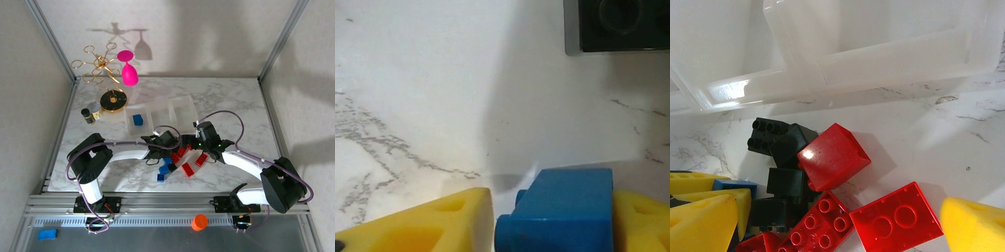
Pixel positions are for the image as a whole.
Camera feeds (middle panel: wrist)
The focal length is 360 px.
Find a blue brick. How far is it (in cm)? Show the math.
Location: (556, 239)
Opposite edges: (494, 246), (613, 241)
Size in pixels = √((613 − 494)² + (246 − 241)²) = 119 px
True size ≈ 2.4 cm
Distance from the camera = focal length × true size ÷ size in pixels = 360 × 2.4 ÷ 119 = 7.3 cm
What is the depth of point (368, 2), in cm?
8.9
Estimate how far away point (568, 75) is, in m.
0.097
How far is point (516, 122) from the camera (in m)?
0.096
